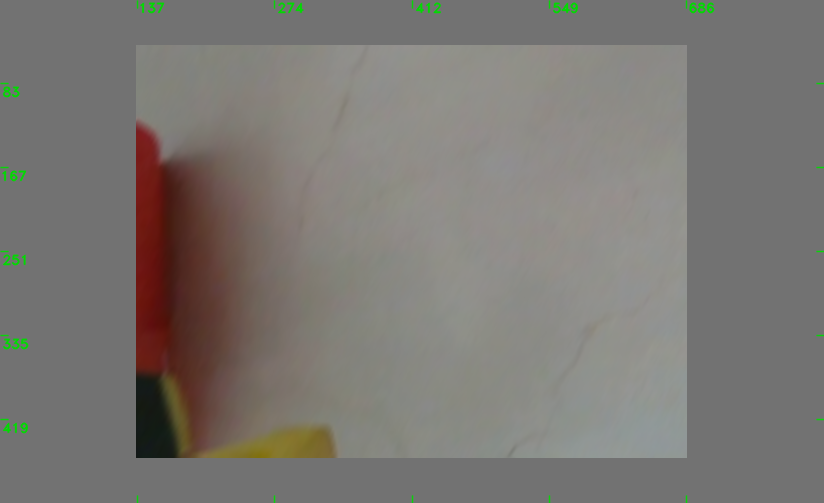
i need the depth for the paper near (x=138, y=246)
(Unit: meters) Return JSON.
{"answer_m": 0.406}
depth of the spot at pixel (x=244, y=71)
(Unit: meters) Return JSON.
{"answer_m": 0.400}
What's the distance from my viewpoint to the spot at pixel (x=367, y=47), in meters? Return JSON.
{"answer_m": 0.345}
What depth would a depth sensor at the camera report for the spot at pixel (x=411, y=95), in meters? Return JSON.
{"answer_m": 0.327}
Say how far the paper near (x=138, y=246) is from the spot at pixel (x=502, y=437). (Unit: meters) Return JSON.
{"answer_m": 0.227}
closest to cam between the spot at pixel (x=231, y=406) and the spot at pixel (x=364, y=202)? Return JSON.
{"answer": "spot at pixel (x=364, y=202)"}
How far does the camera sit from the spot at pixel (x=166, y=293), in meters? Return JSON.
{"answer_m": 0.431}
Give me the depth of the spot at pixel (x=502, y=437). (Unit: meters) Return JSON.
{"answer_m": 0.292}
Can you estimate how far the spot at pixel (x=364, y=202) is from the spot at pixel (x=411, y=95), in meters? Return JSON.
{"answer_m": 0.055}
